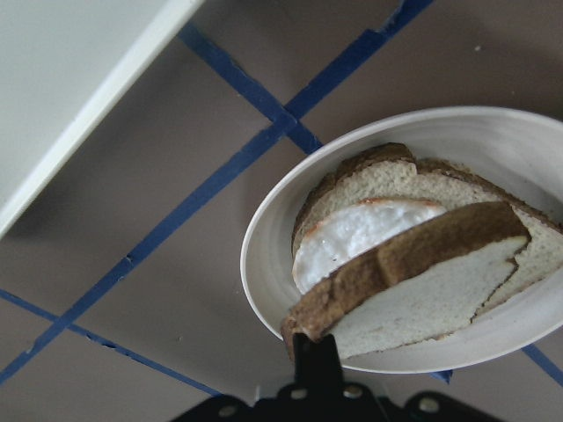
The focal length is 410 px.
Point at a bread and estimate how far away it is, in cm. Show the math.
Location: (417, 287)
Edge pixels: (286, 342), (529, 237)
Apparent span = sqrt((529 - 286)**2 + (342 - 237)**2) = 265 px
Real span ~ 9.6 cm
Depth = focal length * real span / apparent span = 410 * 9.6 / 265 = 14.9 cm
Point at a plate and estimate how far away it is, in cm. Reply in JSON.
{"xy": [513, 147], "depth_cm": 18.3}
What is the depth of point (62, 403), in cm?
40.0
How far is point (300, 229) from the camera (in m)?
0.21
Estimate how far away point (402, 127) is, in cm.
17.4
